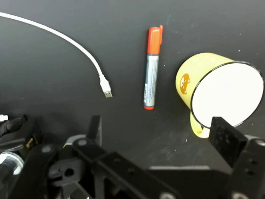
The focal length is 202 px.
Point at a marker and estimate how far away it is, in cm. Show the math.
Pixel: (152, 74)
Opposite edges: (149, 109), (155, 27)
Size in pixels = sqrt((155 - 149)^2 + (109 - 27)^2) = 82 px
True size: about 13.4 cm
Distance = focal length * true size / size in pixels = 202 * 13.4 / 82 = 33.0 cm
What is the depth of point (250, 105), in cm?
25.9
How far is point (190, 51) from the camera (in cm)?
32.2
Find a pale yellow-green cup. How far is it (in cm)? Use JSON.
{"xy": [198, 74], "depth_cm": 26.3}
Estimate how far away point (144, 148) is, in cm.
39.8
